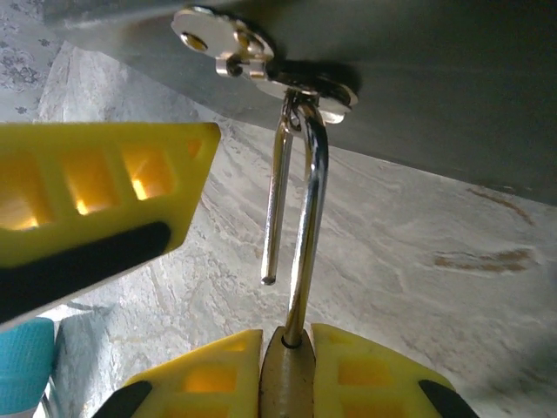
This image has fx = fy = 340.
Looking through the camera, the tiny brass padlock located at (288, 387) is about 6.4 centimeters away.
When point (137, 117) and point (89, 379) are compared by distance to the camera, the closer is point (89, 379).
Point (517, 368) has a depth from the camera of 8.2 centimeters.
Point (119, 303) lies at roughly 21.9 centimeters from the camera.
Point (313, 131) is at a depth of 6.8 centimeters.
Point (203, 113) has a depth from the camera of 20.2 centimeters.
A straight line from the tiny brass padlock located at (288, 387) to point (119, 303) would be 19.0 centimeters long.
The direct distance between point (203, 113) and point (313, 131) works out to 14.9 centimeters.
